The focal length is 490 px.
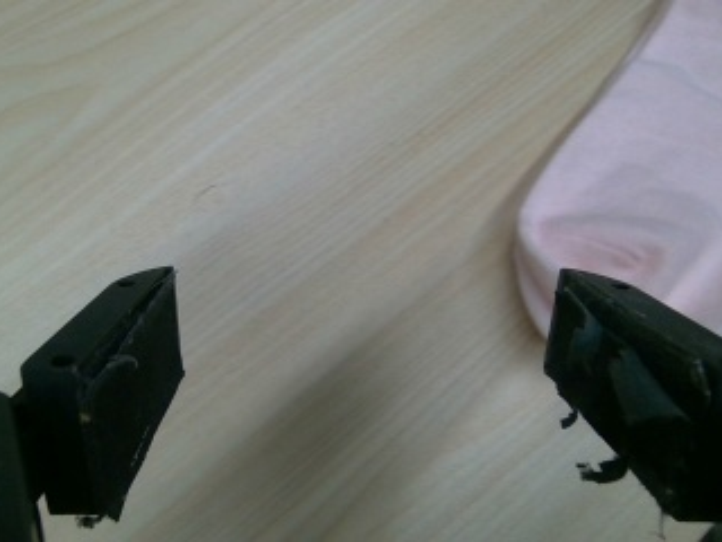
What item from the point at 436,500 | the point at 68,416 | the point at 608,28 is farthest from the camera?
the point at 608,28

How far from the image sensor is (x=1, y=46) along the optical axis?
0.17 m

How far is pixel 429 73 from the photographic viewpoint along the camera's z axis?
0.18 m

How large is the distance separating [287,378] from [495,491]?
0.230ft

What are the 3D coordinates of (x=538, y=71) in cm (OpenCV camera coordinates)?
(6.7, -7.6, 19.2)

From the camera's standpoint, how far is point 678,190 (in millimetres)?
184

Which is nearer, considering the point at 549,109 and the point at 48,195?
the point at 48,195

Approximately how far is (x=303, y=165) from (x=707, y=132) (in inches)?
5.97

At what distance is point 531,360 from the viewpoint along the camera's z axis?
16.1 centimetres

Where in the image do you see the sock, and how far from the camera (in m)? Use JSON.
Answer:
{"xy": [675, 170], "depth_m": 0.187}

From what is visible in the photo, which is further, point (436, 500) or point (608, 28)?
point (608, 28)

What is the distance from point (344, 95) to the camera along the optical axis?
0.586ft

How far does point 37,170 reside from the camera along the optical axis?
0.515ft

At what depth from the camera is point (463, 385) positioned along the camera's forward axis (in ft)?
0.51

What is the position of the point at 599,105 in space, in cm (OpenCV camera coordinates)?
(8.9, -6.2, 19.1)

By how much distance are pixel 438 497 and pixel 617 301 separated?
88 millimetres

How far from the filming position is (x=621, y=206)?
0.18 metres

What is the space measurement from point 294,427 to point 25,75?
0.510 feet
